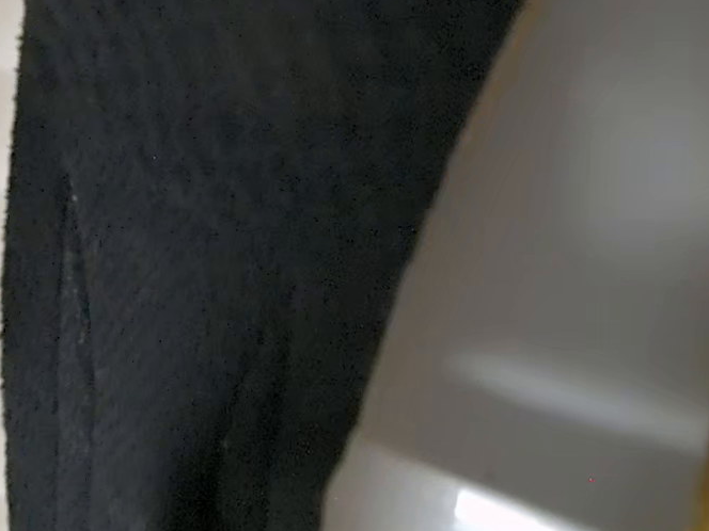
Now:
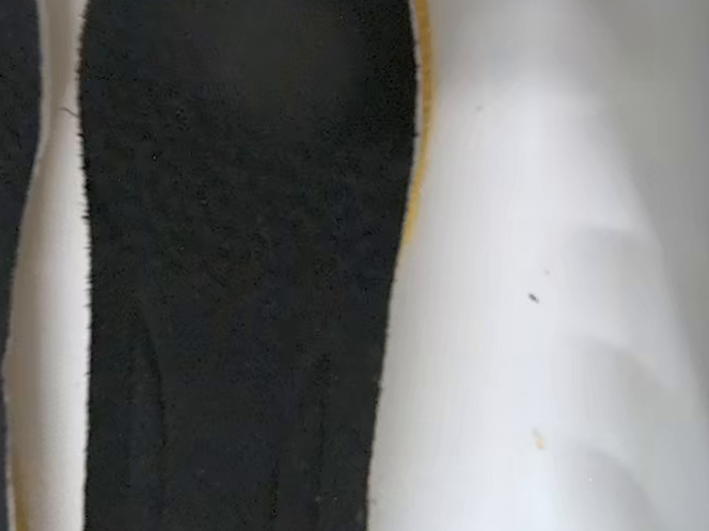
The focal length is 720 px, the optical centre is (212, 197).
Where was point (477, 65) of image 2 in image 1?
out of view
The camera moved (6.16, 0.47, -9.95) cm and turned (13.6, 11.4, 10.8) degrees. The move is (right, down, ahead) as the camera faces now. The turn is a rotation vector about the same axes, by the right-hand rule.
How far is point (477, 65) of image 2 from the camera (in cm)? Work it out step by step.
Match in image 1: out of view, so can't triangulate
Depth by eye ≈ 15.3 cm
